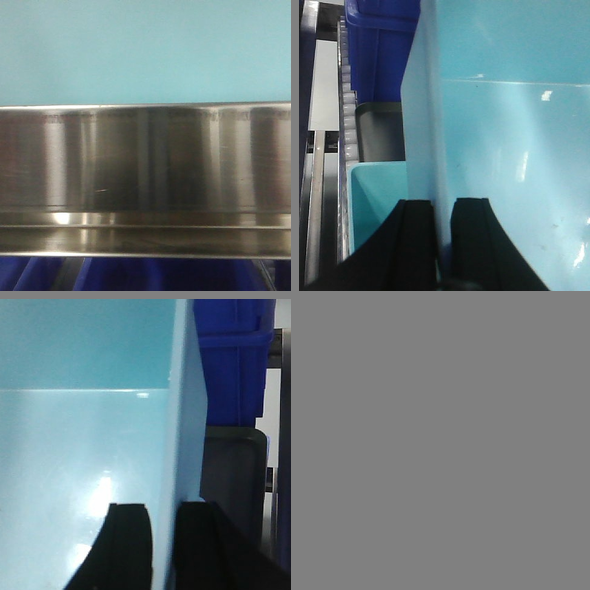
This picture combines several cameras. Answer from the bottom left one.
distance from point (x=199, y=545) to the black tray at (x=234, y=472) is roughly 414 mm
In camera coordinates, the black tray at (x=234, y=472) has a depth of 491 mm.
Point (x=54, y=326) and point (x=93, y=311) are 33 mm apart.
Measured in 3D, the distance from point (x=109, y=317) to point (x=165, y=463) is 132 mm.
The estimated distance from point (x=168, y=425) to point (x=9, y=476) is 154 mm.
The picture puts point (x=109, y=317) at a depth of 210 mm.
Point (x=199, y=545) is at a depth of 93 mm.
